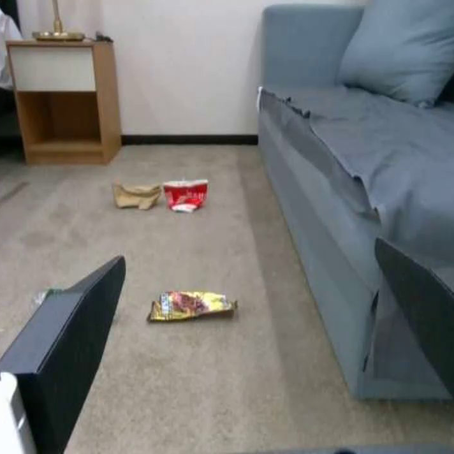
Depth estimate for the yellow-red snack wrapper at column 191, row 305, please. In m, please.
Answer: 0.734 metres
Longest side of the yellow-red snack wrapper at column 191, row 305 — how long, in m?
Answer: 0.198 metres
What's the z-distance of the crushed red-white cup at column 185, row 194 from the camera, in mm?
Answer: 1173 millimetres
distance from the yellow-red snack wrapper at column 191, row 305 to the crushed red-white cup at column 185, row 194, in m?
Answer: 0.497 metres
